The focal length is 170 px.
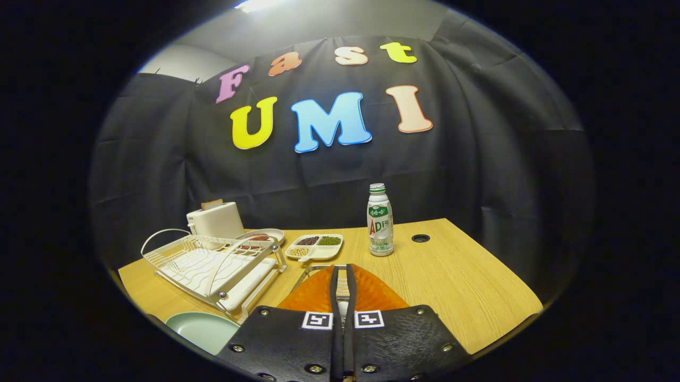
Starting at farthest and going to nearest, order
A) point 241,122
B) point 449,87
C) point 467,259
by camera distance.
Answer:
point 241,122 → point 449,87 → point 467,259

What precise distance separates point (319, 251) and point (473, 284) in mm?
378

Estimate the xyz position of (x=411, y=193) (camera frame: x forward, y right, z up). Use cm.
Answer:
(69.2, 27.9, 2.0)

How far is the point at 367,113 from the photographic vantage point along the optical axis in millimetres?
680

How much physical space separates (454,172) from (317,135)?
0.633 meters

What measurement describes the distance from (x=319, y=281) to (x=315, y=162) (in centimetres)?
68.1

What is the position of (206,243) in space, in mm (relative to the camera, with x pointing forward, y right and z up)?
(429, -465, -175)

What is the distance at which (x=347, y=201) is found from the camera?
0.737 metres

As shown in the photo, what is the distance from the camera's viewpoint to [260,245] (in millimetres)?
373

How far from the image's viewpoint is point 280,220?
777 millimetres

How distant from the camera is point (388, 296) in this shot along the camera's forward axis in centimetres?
8.5

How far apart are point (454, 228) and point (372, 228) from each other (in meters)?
0.308

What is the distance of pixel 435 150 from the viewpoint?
0.651 m

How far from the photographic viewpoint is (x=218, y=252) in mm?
408

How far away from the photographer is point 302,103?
0.702m

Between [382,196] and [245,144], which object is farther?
[245,144]

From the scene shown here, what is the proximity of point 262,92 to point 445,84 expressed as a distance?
97.5 centimetres

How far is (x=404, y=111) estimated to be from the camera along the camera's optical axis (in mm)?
653

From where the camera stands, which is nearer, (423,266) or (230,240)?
(423,266)

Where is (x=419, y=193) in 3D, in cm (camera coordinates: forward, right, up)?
(68.7, 31.4, 2.0)

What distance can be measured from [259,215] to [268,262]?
490 mm

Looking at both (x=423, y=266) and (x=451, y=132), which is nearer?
(x=423, y=266)

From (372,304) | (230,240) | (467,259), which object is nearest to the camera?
(372,304)
